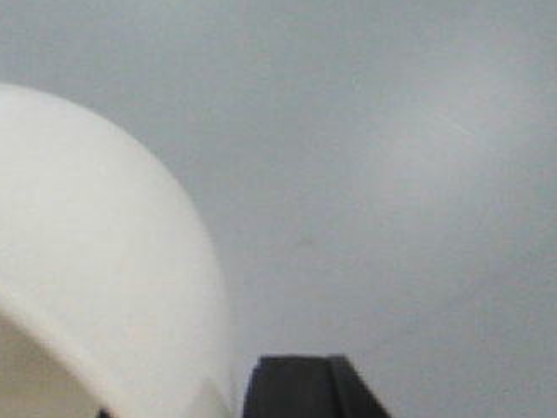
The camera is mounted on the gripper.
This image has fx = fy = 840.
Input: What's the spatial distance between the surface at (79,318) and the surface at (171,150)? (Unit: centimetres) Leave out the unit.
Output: 136.9
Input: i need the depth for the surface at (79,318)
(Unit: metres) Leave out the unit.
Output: 0.093
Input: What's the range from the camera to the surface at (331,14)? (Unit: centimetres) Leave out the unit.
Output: 161.5
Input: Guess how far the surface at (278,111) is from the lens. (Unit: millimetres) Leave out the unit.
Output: 1484
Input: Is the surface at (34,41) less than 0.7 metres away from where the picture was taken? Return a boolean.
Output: False
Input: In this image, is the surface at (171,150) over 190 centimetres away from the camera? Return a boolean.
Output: False
